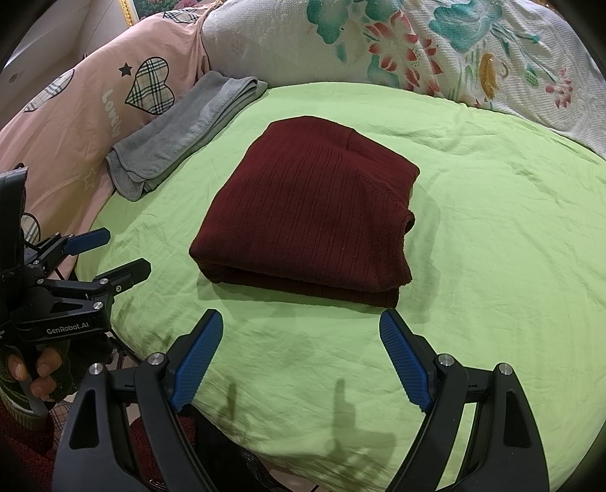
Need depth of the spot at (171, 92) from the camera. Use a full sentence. In this image, the depth of the spot at (171, 92) is roughly 55.3 centimetres.
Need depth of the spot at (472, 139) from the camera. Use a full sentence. The range from the camera to the spot at (472, 139) is 30.5 centimetres.
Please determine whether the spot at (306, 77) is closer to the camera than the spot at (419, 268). No.
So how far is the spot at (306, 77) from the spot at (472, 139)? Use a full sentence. Measured in 3D, the distance from the spot at (306, 77) to the spot at (472, 139) is 46.1 centimetres.
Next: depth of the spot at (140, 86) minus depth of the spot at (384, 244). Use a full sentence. Along the depth axis, the spot at (140, 86) lies beyond the spot at (384, 244) by 23.9 centimetres.
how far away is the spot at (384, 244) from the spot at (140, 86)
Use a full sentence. In the real scene, the spot at (140, 86) and the spot at (384, 244) are separated by 74.6 centimetres, point to point.
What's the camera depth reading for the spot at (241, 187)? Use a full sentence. The spot at (241, 187) sits 23.2 centimetres from the camera.
